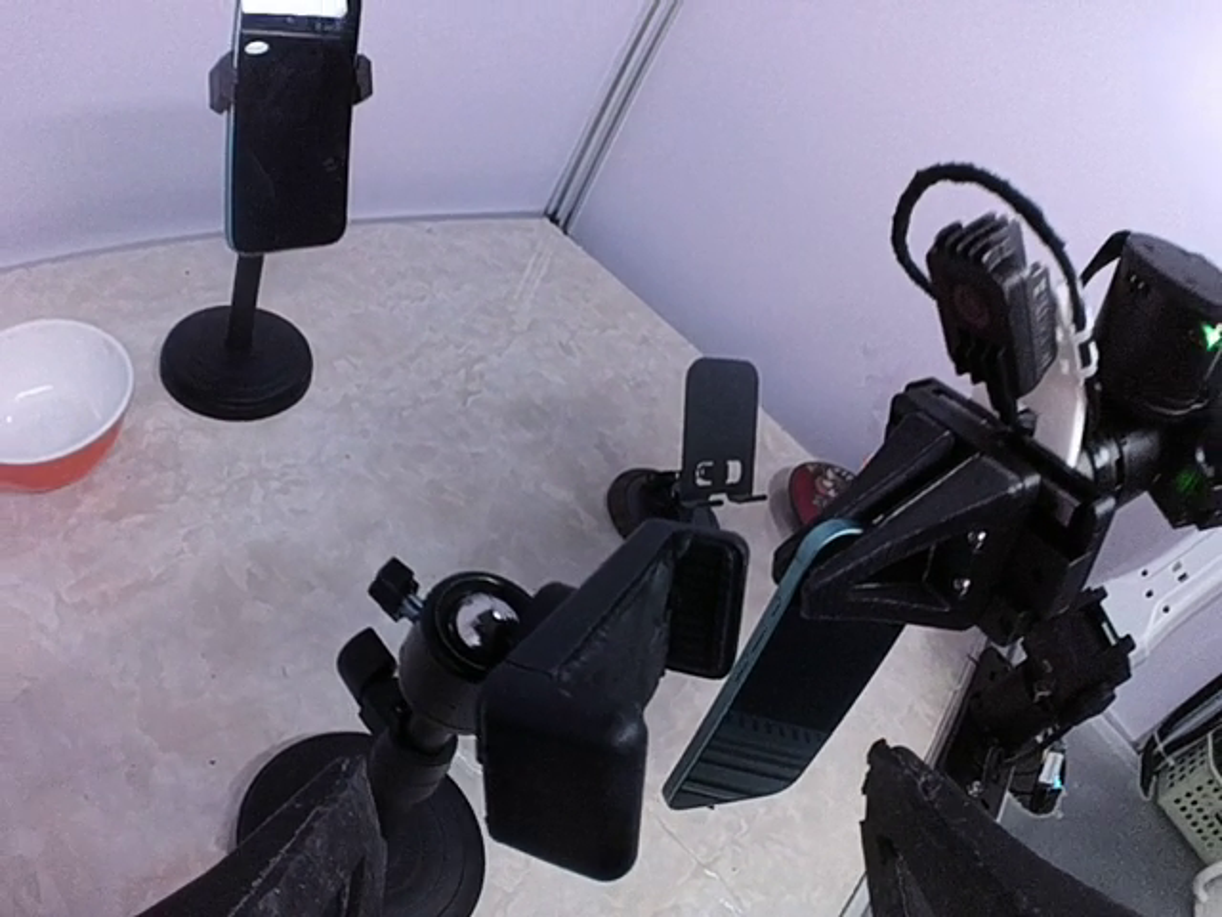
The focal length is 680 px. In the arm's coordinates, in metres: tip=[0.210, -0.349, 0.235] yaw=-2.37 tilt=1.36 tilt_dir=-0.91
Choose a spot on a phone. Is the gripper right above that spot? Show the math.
Phone: at (294, 46)
Going straight down, the gripper lands at: (621, 793)
Error right in the image ≈ -0.177 m
Error up in the image ≈ 0.300 m
Image right, in the arm's axes = (cos(yaw), sin(yaw)) = (cos(-2.37), sin(-2.37)) = (-0.717, -0.697)
Image up, in the arm's axes = (-sin(yaw), cos(yaw)) = (0.697, -0.717)
Move = error right × image right + error up × image up = -0.177 × (-0.717, -0.697) + 0.300 × (0.697, -0.717) = (0.336, -0.092) m
Target = tip + move = (0.210, -0.349) + (0.336, -0.092) = (0.546, -0.441) m
Length of the move = √(0.336² + (-0.092)²) = 0.348 m
Lined up (within 0.02 m)? 0.348 ≥ 0.02, so no
